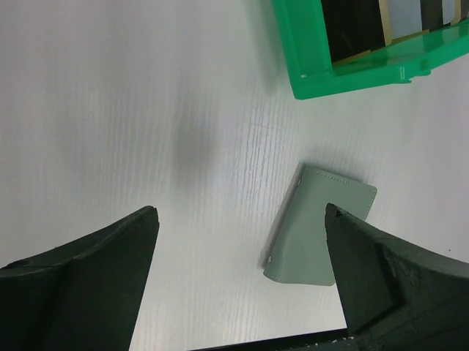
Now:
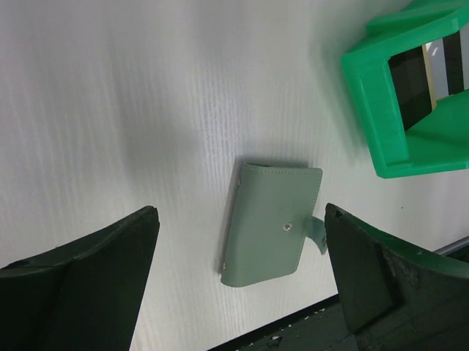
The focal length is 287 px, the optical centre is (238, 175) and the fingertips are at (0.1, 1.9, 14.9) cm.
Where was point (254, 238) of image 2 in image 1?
[303, 238]
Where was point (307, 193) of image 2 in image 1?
[359, 207]
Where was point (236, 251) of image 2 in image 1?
[284, 247]
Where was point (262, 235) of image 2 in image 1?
[311, 237]
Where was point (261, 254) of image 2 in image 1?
[306, 255]
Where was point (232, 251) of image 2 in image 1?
[281, 245]
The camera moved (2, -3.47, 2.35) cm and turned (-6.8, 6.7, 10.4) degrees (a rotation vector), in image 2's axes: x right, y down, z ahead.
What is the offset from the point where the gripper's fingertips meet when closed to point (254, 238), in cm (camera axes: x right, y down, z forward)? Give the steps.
In image 1: (303, 238)
Lens distortion: small
With the camera's turn undone = (303, 238) rotated by (6.8, -6.7, -10.4) degrees = (275, 193)
Shift in y = 193 − 238 = -45 px
Pixels from centre = 193 − 175 = 18 px
Depth = (focal length × move down − pixels from centre × move ahead) ÷ shift = (287 × (-3.47) − 18 × 2.35) ÷ (-45) = (-995.89 − 42.3) ÷ (-45) = -1038.19 ÷ (-45) = 23.1 cm
Right of the camera = (x − centre x) × depth ÷ focal length = (254 − 238) × 23.1 ÷ 287 = 1.3 cm
Down from the camera = (y − centre y) × depth ÷ focal length = (238 − 175) × 23.1 ÷ 287 = 5.1 cm
Offset = (right, down, depth) − fingertips = (1.3, 5.1, 23.1) − (0.1, 1.9, 14.9) = (1.2, 3.2, 8.2) cm
Is that point where the fingertips would close? no
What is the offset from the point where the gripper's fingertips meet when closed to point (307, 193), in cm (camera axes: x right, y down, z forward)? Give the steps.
In image 1: (359, 207)
Lens distortion: small
With the camera's turn undone = (359, 207) rotated by (6.8, -6.7, -10.4) degrees = (322, 154)
Shift in y = 154 − 193 = -39 px
Pixels from centre = 154 − 175 = -21 px
Depth = (focal length × move down − pixels from centre × move ahead) ÷ shift = (287 × (-3.47) − (-21) × 2.35) ÷ (-39) = (-995.89 − (-49.35)) ÷ (-39) = -946.54 ÷ (-39) = 24.3 cm
Right of the camera = (x − centre x) × depth ÷ focal length = (307 − 238) × 24.3 ÷ 287 = 5.8 cm
Down from the camera = (y − centre y) × depth ÷ focal length = (193 − 175) × 24.3 ÷ 287 = 1.5 cm
Offset = (right, down, depth) − fingertips = (5.8, 1.5, 24.3) − (0.1, 1.9, 14.9) = (5.7, -0.4, 9.4) cm
Is that point where the fingertips would close? no
